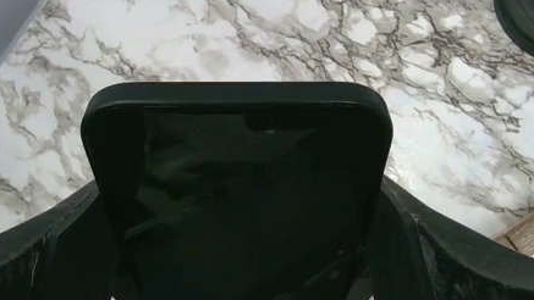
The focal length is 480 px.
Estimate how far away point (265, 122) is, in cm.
10.4
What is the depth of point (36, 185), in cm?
44.0
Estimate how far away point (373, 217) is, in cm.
12.9
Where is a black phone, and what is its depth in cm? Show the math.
Location: (241, 188)
Edges: (117, 223), (368, 223)
Apparent size = 368 − 117 = 251 px
True size ≈ 6.7 cm
Distance = focal length × true size ÷ apparent size = 480 × 6.7 ÷ 251 = 12.8 cm
